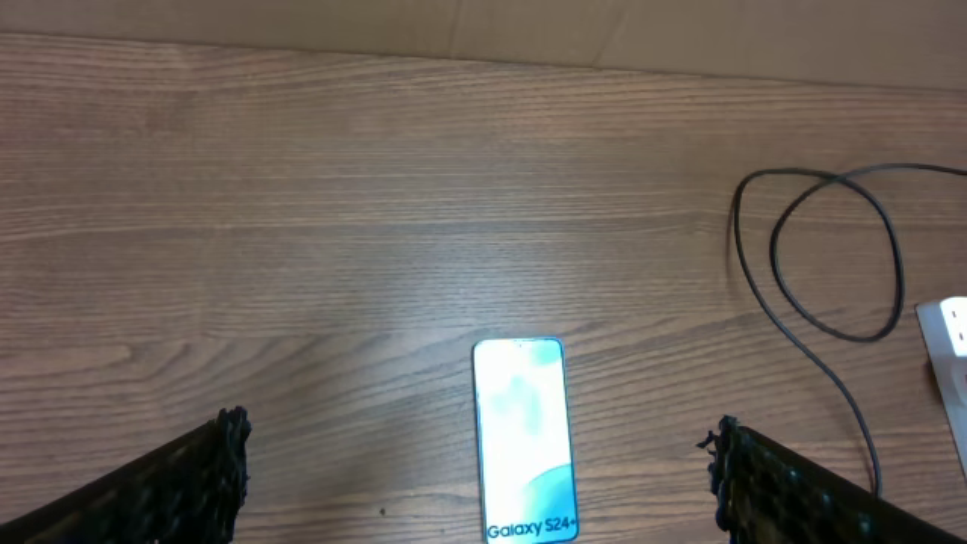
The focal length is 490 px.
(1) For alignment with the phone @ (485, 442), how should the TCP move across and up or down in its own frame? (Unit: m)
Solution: Move the gripper 0.001 meters right and 0.213 meters down.
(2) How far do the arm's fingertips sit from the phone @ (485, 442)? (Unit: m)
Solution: Around 0.301 meters to the phone @ (485, 442).
